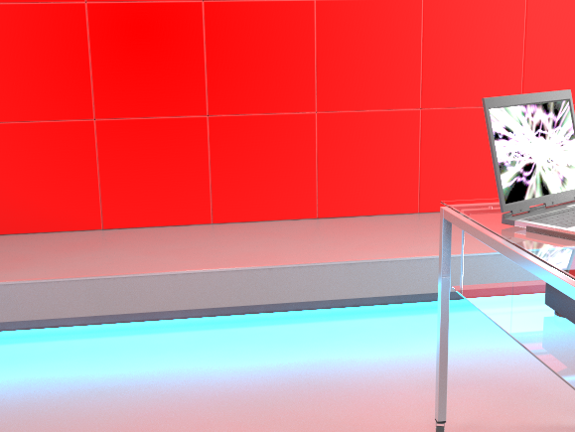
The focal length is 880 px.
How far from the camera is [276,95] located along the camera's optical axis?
13.2 feet

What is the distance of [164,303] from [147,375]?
0.41 metres

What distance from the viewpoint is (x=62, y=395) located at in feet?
9.23

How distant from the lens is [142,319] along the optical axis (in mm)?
3528

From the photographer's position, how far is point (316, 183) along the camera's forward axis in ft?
13.6

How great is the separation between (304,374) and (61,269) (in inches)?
42.1

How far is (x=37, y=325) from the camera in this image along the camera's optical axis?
347cm

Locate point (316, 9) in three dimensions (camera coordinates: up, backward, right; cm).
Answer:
(92, -399, 13)

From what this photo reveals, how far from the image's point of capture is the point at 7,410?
8.90ft

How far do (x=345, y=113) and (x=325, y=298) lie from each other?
1052 mm

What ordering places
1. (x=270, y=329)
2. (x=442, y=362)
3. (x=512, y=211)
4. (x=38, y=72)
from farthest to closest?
(x=38, y=72) → (x=270, y=329) → (x=442, y=362) → (x=512, y=211)

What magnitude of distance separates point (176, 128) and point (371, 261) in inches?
45.6

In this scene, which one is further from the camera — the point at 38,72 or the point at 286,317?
the point at 38,72

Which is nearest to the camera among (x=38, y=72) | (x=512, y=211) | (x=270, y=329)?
(x=512, y=211)

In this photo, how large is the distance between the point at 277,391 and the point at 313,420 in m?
0.24

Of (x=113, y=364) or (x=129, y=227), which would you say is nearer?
(x=113, y=364)

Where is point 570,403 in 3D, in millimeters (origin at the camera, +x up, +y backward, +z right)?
(-577, -2676, 870)

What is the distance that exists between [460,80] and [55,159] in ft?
6.22

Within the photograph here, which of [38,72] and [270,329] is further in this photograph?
[38,72]

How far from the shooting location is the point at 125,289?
129 inches

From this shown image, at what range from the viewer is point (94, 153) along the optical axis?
3.96m

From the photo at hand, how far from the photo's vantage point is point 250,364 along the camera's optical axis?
3.04 m

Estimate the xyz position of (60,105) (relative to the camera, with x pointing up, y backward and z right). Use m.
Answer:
(0.48, -3.89, -1.00)
